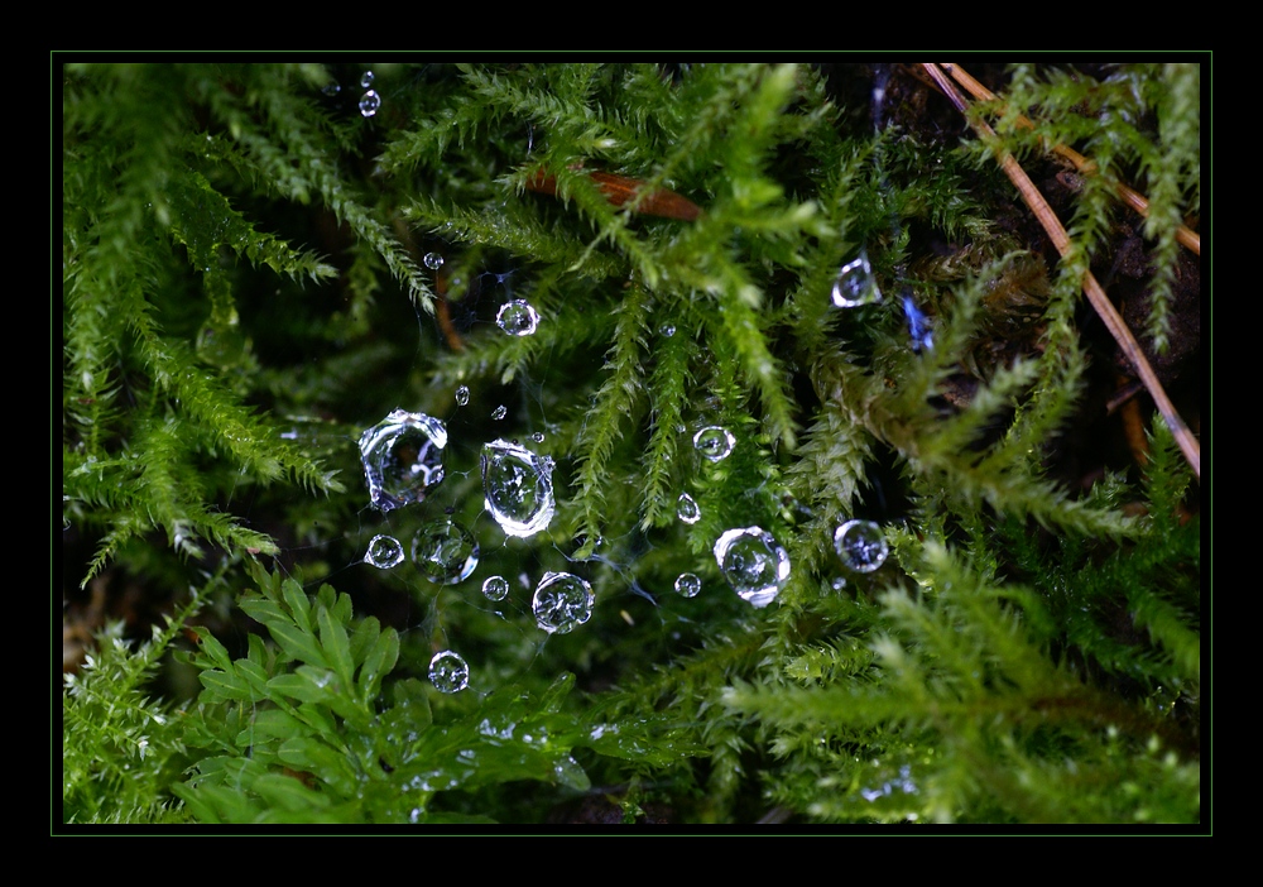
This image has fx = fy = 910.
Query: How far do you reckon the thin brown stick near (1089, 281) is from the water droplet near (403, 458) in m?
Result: About 0.041 meters
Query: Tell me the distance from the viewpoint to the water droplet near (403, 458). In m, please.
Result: About 0.056 meters
